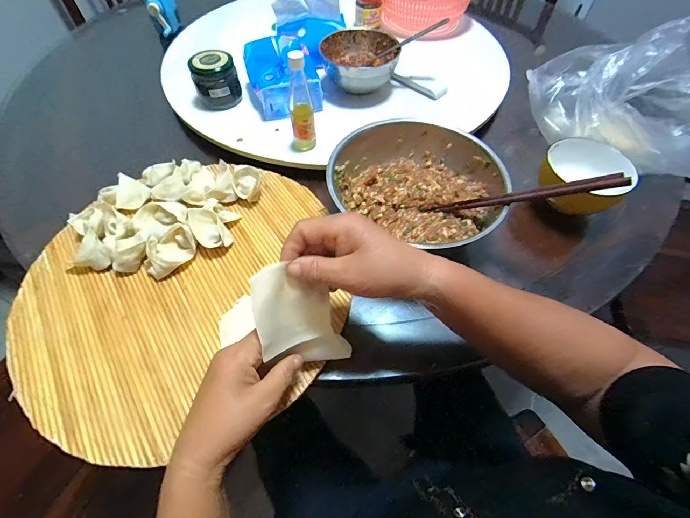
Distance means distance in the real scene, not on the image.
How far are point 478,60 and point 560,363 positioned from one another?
2.275ft

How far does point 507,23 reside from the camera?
1.296 meters

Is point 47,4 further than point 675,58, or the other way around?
point 47,4

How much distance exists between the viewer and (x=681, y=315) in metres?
0.825

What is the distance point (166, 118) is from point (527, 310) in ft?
2.208

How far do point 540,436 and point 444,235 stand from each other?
0.468 metres

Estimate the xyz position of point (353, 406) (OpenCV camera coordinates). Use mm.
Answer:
(18, 298, 699)

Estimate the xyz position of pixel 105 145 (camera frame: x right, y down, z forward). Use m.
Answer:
(-0.414, -0.197, 0.598)

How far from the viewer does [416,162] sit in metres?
0.523

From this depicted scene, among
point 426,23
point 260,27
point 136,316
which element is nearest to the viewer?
point 136,316

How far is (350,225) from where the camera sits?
27.8 cm

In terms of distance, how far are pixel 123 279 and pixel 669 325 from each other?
3.774 feet

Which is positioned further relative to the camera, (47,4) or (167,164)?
(47,4)

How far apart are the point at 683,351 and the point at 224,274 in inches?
42.16

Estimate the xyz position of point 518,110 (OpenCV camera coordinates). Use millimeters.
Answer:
(310, -265, 618)

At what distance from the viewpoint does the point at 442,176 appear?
49.6 centimetres

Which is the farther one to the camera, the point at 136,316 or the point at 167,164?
the point at 167,164

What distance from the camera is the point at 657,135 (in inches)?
19.07

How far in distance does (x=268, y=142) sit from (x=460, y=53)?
1.748 feet

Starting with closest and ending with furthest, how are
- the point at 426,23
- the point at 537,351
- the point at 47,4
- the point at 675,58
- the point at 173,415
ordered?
the point at 537,351 < the point at 173,415 < the point at 675,58 < the point at 426,23 < the point at 47,4

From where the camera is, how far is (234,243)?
451 millimetres

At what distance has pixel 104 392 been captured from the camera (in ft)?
1.169

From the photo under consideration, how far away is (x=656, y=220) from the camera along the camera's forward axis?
51.8cm
